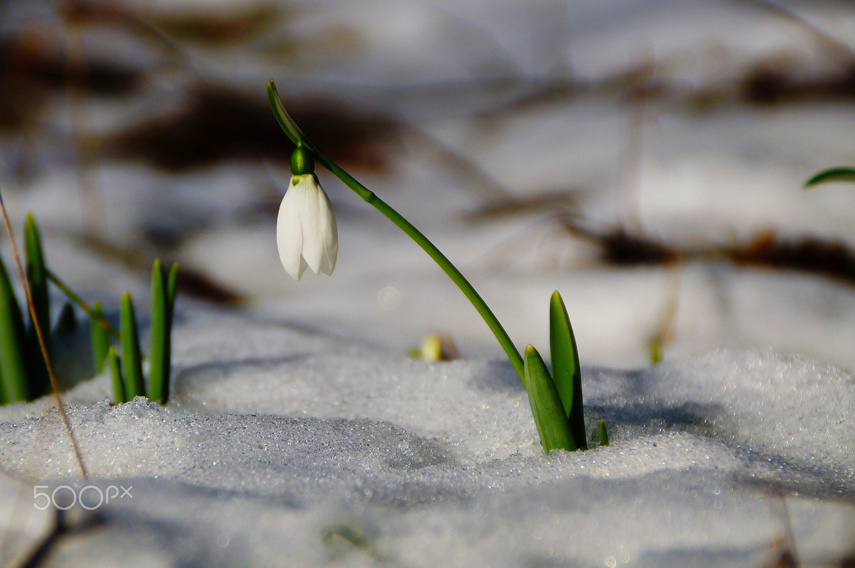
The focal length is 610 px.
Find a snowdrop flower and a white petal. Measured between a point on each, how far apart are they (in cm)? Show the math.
Snowdrop flower: pixel (305, 222), depth ≈ 11.7 cm
White petal: pixel (317, 226), depth ≈ 11.7 cm
Difference across the image ≈ 0.2 cm
Depth difference = 11.7 − 11.7 = 0.0 cm
Distance = √(difference across the image² + depth difference²) = √(0.2² + 0.0²) = 0.2 cm
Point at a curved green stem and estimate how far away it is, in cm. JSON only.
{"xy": [404, 226], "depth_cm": 12.0}
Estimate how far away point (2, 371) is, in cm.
15.2
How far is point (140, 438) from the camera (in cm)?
12.5
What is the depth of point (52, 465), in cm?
12.0
